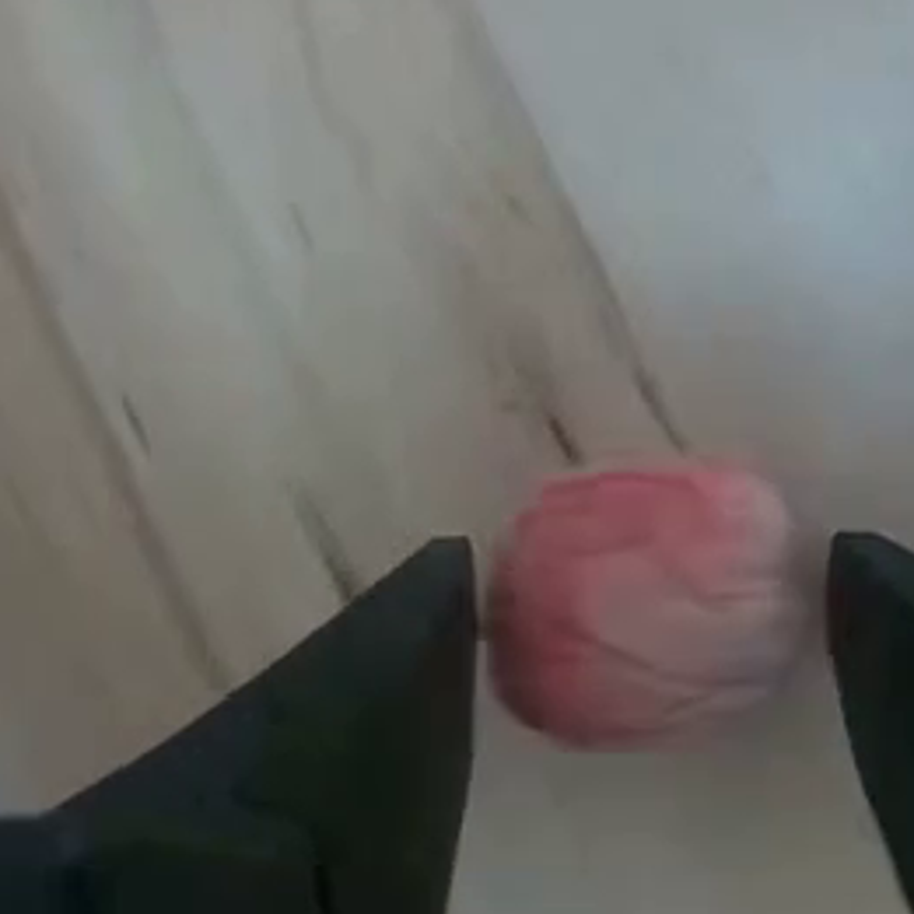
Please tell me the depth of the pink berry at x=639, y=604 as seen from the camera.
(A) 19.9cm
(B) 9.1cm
B
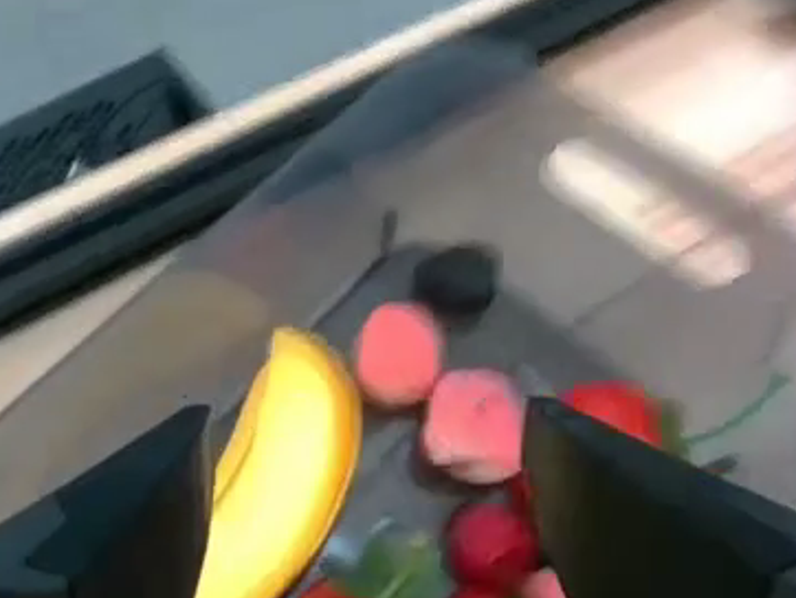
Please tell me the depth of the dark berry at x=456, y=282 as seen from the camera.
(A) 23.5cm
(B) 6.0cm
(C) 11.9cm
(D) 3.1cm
A
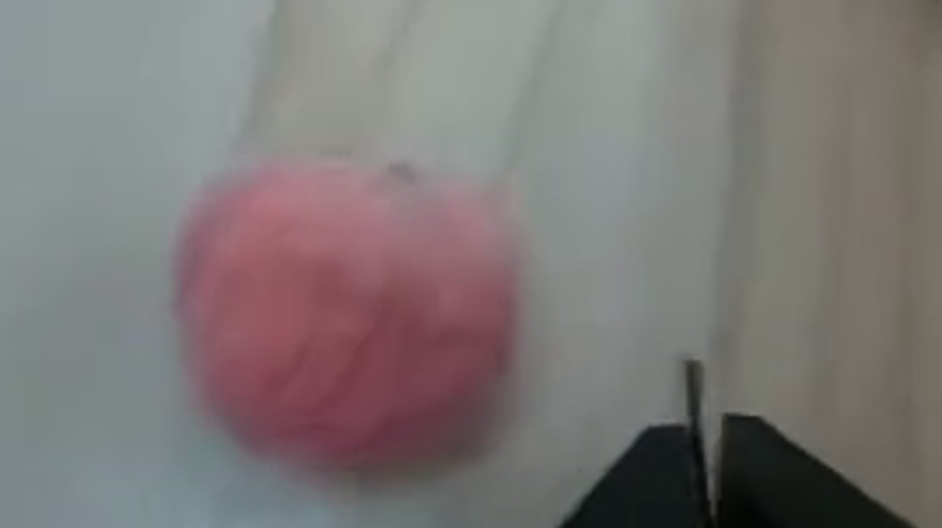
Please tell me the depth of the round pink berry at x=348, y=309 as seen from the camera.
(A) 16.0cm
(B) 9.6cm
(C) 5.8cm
B
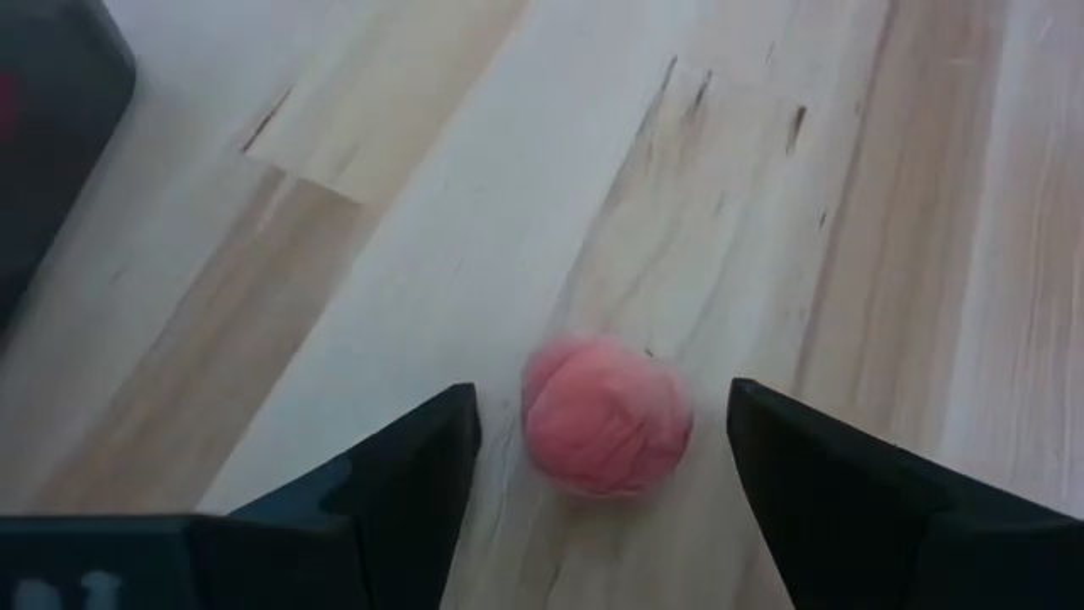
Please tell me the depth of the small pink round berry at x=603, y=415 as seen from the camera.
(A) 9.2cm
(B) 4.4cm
A
